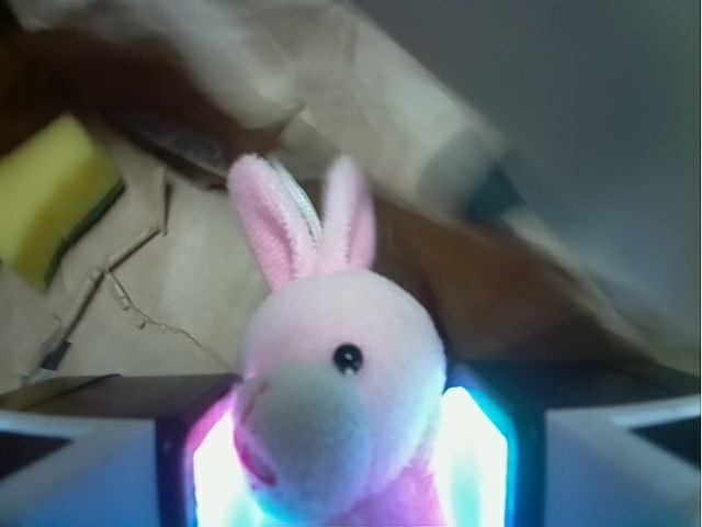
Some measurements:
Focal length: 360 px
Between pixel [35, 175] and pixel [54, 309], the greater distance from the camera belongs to pixel [54, 309].
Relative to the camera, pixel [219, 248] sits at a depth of 16.5 centimeters.
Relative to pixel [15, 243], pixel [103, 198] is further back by 2.6 centimeters.
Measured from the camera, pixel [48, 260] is 14.7 centimeters away.
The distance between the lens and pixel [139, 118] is 16.3 centimeters.
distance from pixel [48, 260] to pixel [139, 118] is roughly 7.6 centimeters
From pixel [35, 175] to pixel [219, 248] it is 7.7 centimeters.
